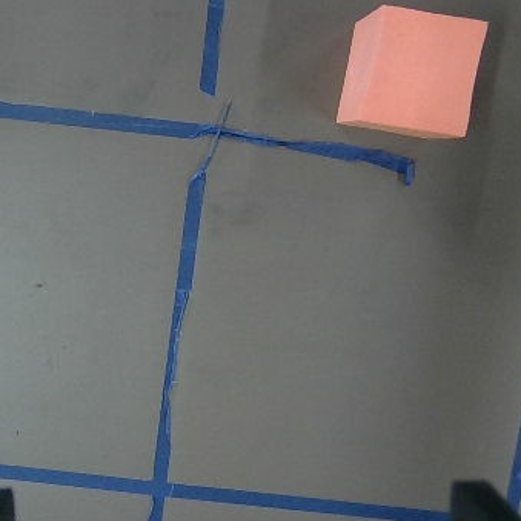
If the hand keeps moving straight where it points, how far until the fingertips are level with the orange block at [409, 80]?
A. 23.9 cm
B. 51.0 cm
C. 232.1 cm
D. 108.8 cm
A

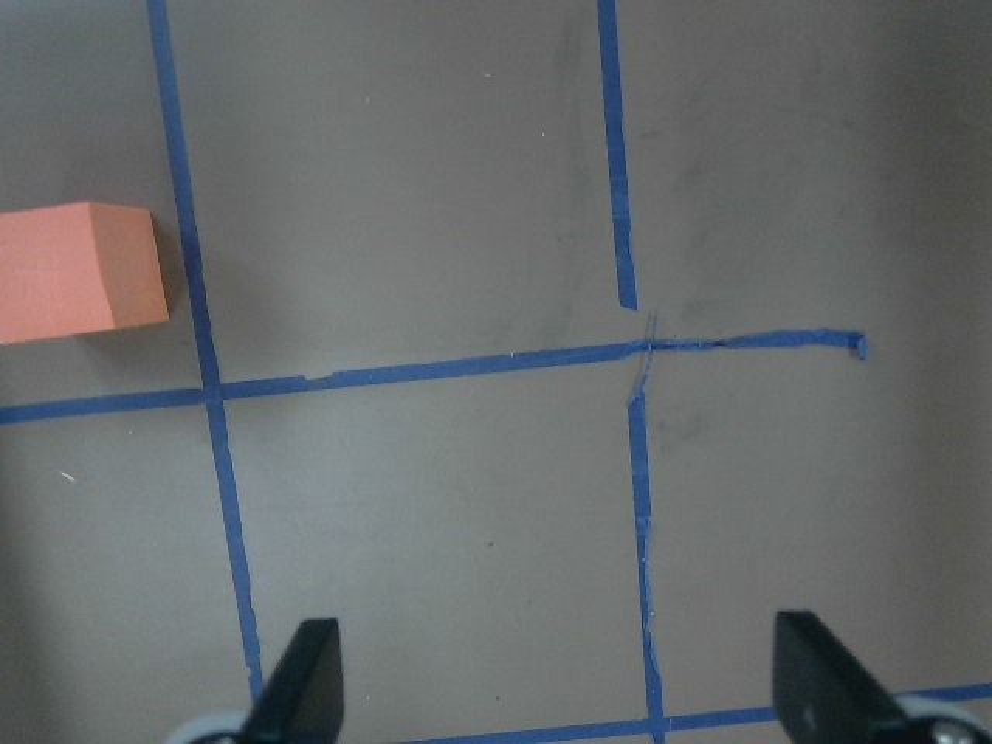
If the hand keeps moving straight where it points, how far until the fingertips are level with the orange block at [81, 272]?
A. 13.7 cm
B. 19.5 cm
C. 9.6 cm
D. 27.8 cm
B

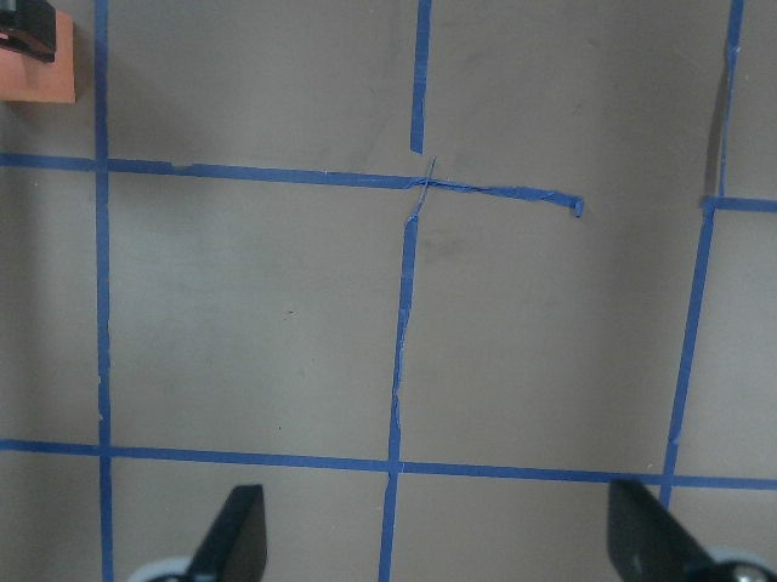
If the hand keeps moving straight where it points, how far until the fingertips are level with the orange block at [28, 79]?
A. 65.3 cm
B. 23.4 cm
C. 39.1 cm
B

